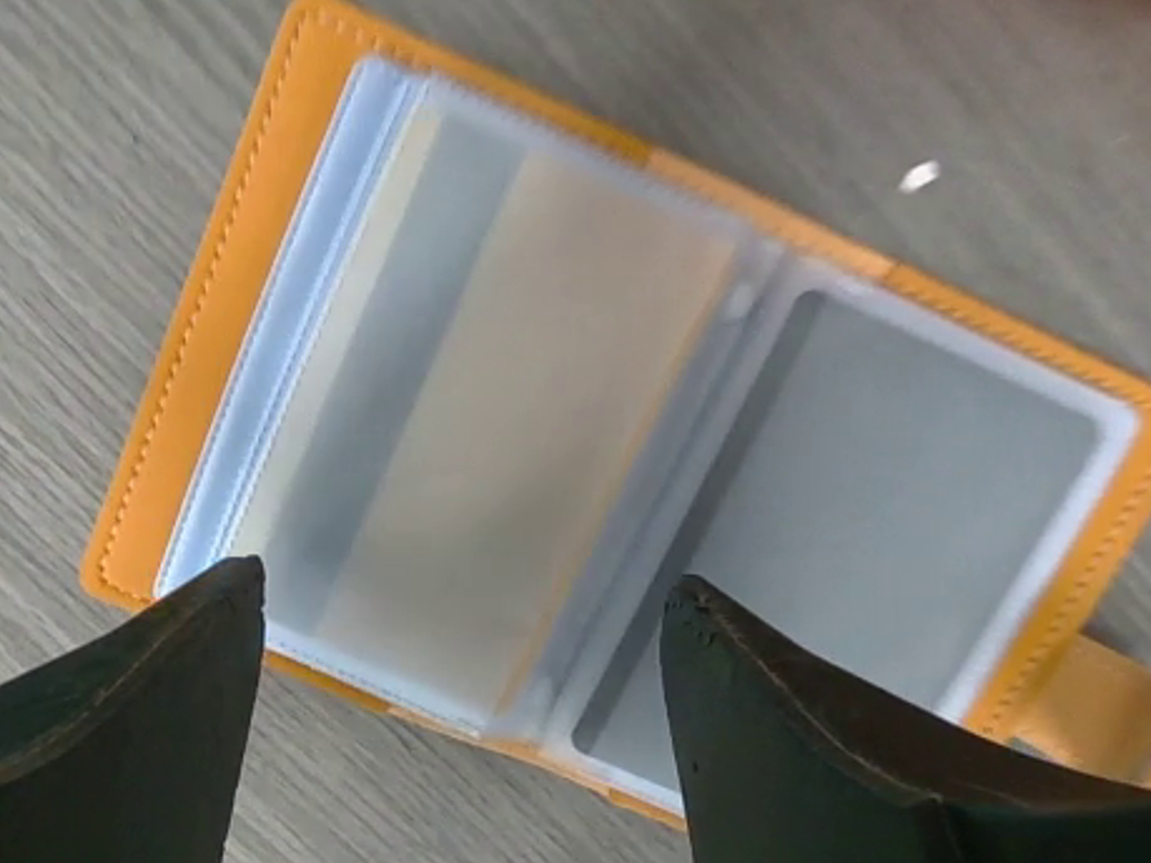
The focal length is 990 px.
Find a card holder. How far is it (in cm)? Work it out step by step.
Pixel: (502, 370)
Edge pixels: (577, 777), (806, 223)
Size in the image = sqrt((806 - 577)**2 + (777 - 223)**2) = 599 px
Actual size ~ 10.1 cm
Depth = focal length * actual size / size in the image = 990 * 10.1 / 599 = 16.7 cm
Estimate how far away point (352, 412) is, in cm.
15.7
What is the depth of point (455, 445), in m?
0.157
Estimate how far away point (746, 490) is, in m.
0.158
